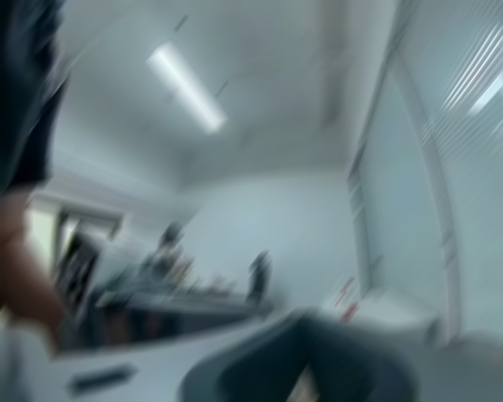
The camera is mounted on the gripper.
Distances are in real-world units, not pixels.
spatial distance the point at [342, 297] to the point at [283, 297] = 6.0 ft
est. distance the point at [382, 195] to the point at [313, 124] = 7.1 ft
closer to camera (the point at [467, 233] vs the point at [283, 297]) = the point at [467, 233]
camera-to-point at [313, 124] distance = 10.4 ft
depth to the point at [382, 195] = 4.6 ft
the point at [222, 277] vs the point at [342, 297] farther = the point at [222, 277]
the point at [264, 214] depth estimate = 10.1 ft
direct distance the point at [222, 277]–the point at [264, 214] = 4.0 ft
